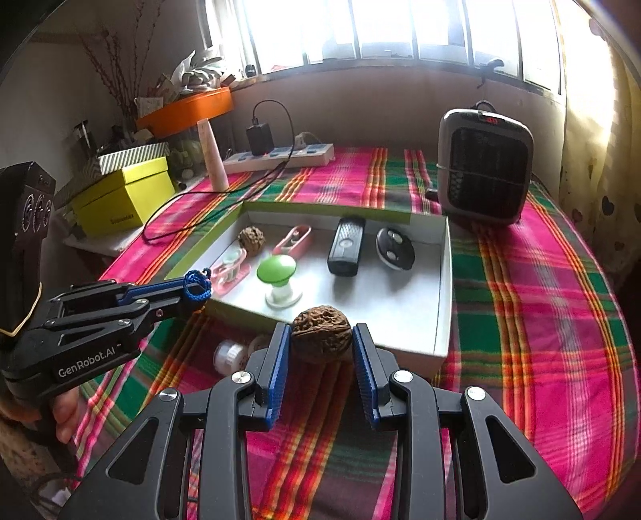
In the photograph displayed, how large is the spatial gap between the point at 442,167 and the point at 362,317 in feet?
0.647

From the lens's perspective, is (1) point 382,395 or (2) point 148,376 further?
(2) point 148,376

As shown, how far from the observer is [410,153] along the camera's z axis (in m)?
0.458

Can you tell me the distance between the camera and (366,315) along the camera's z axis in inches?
7.47

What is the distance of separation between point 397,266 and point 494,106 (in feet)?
1.786

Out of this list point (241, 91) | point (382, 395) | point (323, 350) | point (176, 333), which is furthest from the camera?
point (241, 91)

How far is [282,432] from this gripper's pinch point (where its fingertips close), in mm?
74

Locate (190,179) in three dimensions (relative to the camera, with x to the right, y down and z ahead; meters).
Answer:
(-0.337, -0.236, 0.558)

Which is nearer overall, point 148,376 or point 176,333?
point 148,376

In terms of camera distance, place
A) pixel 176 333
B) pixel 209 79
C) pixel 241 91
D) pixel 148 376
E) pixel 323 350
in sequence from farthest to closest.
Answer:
pixel 241 91 → pixel 209 79 → pixel 176 333 → pixel 148 376 → pixel 323 350

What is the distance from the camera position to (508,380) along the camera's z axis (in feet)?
0.410

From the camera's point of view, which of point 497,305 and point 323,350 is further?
point 497,305

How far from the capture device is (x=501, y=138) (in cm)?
17.8

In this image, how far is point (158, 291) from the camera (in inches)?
5.13

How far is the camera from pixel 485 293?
18.4 cm

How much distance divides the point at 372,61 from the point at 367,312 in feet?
1.895

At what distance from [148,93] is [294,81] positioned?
406 mm

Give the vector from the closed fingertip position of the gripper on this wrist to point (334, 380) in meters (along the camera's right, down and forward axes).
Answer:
(0.010, 0.041, 0.027)

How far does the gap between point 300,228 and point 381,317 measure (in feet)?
0.428

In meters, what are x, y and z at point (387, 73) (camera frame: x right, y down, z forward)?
(0.161, -0.457, 0.428)

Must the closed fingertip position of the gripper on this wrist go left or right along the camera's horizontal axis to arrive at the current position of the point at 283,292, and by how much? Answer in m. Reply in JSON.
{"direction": "left", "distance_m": 0.031}

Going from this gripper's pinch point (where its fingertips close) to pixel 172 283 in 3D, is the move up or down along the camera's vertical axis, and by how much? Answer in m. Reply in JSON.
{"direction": "up", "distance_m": 0.026}

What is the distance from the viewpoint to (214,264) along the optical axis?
0.864 feet

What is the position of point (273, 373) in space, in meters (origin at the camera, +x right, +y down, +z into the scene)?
(-0.016, 0.038, 0.084)

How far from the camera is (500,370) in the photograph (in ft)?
0.436

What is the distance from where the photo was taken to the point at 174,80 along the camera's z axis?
1.303ft

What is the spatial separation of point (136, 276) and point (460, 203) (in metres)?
0.436
